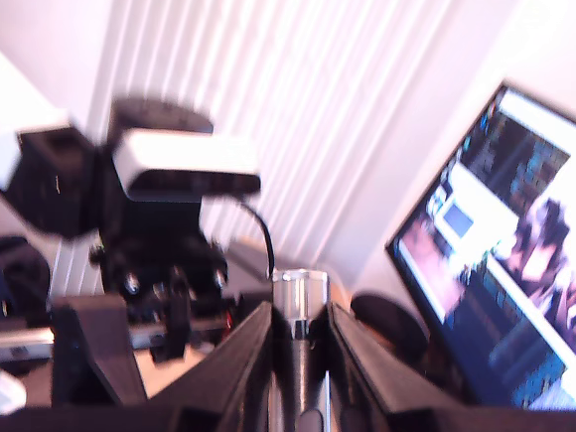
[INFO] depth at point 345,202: 1.10m
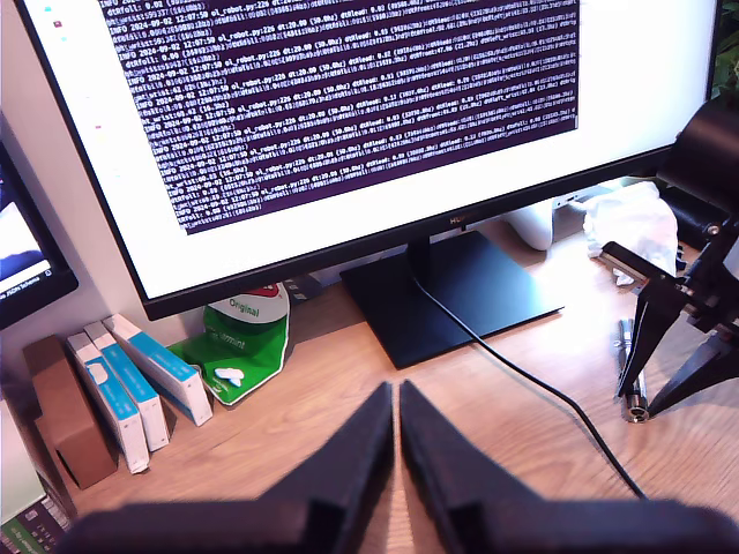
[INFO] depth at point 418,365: 0.49m
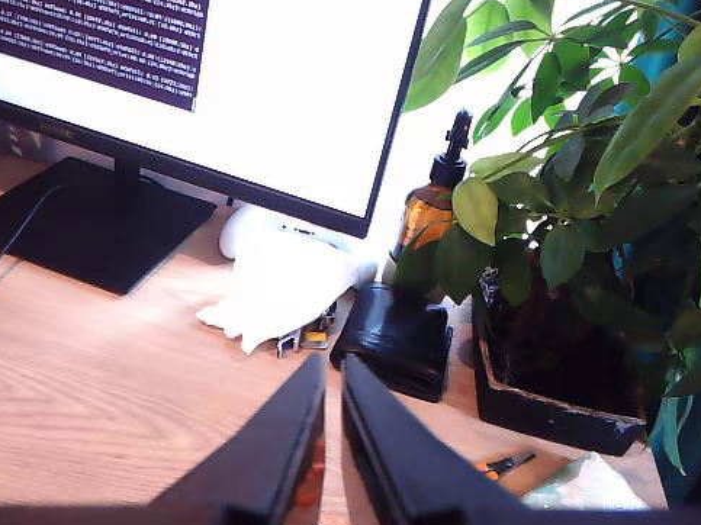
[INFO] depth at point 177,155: 0.53m
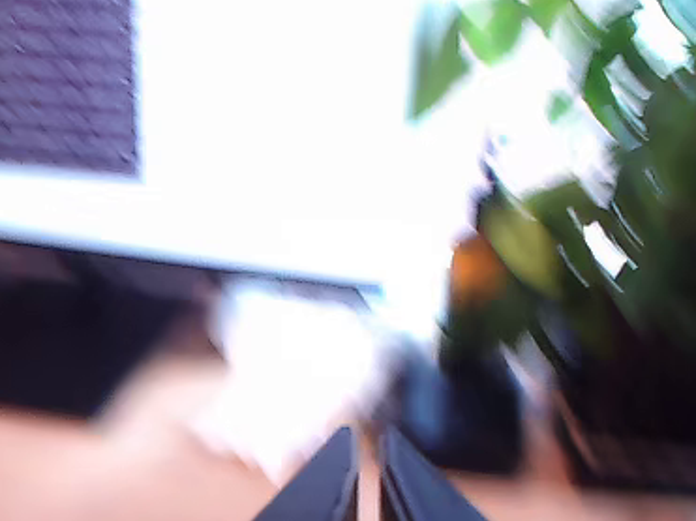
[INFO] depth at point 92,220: 0.54m
